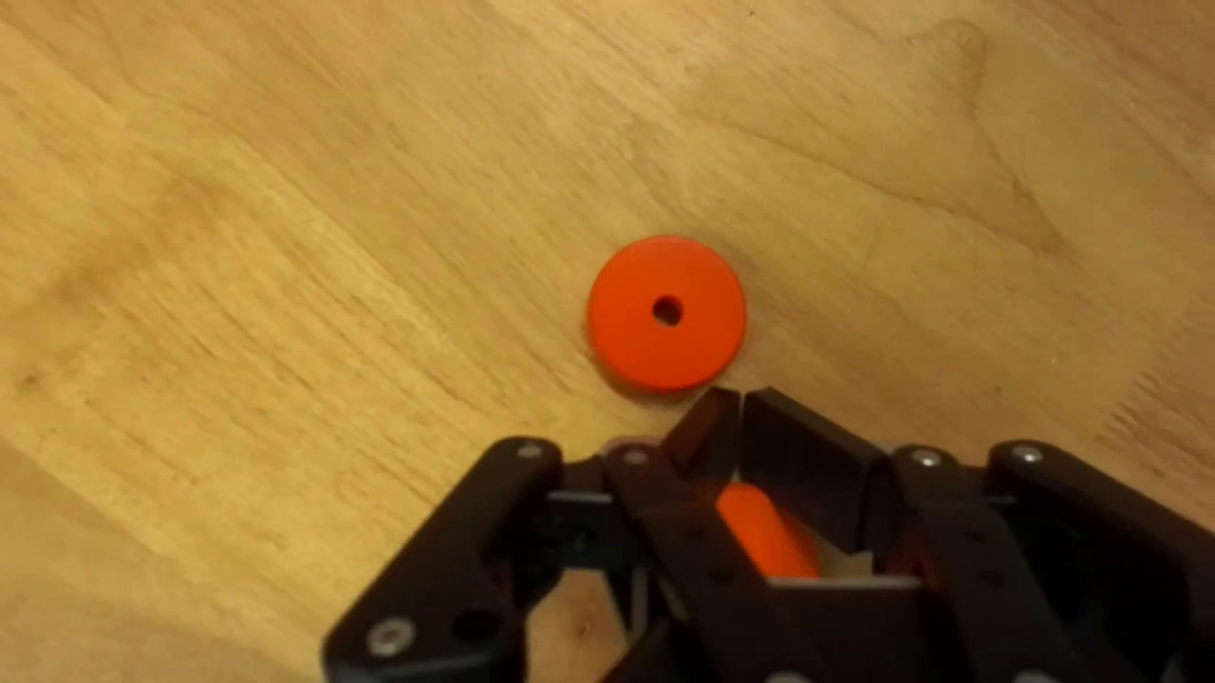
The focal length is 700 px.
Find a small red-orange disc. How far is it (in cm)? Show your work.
Position in the image: (668, 302)
Opposite edges: (588, 313), (745, 313)
Apparent span = 745 - 588 = 157 px
Physical span ~ 3.6 cm
Depth = focal length * physical span / apparent span = 700 * 3.6 / 157 = 16.1 cm
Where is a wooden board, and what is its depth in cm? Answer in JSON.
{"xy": [330, 186], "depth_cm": 16.8}
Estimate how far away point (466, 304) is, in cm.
16.8
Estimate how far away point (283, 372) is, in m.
0.165
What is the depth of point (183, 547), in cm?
16.1
